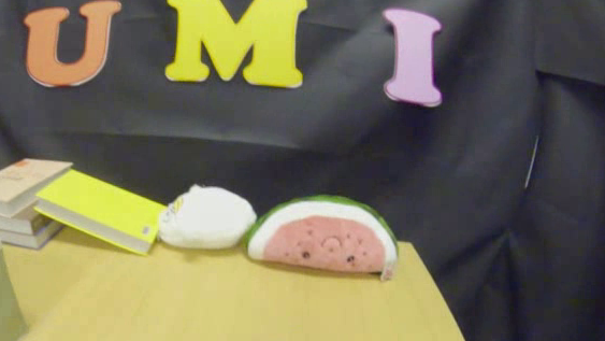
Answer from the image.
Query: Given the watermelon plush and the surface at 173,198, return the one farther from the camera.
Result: The surface at 173,198
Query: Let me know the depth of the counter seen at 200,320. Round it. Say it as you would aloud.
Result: Forty-three centimetres
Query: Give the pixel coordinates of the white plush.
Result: 207,216
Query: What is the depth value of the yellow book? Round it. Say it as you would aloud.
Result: Sixty centimetres
